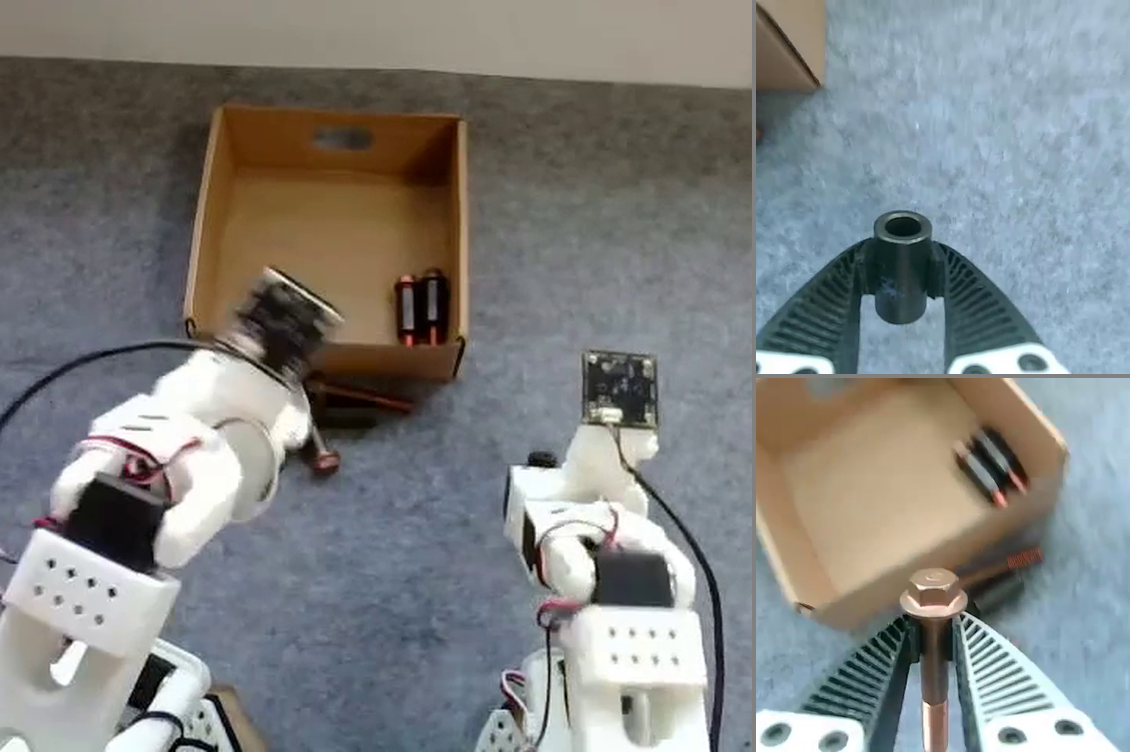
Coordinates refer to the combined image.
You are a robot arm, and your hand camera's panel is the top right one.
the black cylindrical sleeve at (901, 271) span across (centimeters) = 1.6
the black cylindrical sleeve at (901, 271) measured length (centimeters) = 3.8
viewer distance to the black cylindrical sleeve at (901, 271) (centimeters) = 10.9
